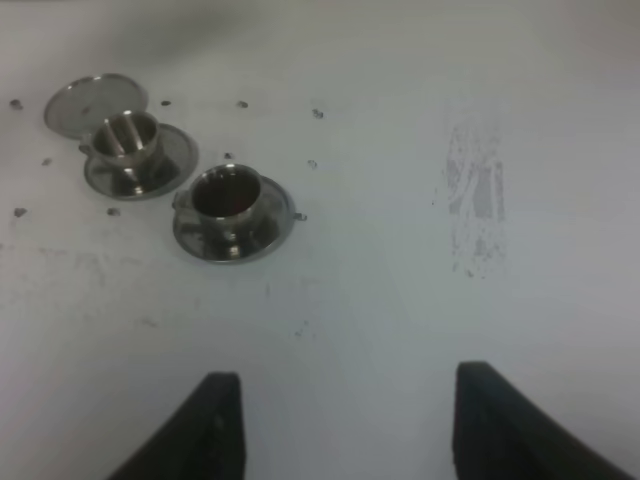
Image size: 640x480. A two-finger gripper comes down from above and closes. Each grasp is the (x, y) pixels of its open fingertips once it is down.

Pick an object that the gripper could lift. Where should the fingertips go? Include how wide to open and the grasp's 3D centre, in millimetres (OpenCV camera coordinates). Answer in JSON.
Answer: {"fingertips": [[119, 192], [161, 124]], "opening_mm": 89, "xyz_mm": [-162, -61, 457]}

